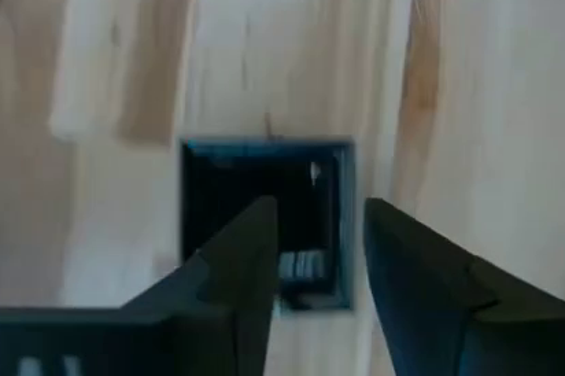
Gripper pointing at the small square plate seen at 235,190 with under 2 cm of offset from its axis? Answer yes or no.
No
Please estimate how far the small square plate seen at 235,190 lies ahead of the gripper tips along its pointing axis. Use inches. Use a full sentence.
Along where the gripper points, the separation between its tips and the small square plate seen at 235,190 is 2.0 in.
